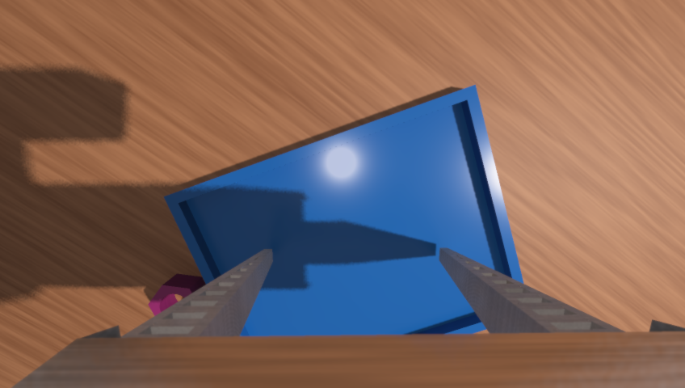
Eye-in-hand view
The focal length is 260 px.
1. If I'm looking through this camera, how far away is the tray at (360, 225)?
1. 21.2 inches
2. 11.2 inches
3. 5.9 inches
3
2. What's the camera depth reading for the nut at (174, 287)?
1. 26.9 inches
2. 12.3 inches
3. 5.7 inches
3
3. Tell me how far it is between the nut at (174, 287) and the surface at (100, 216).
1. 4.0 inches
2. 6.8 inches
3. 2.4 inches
3
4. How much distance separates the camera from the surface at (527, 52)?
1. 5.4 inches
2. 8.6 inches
1
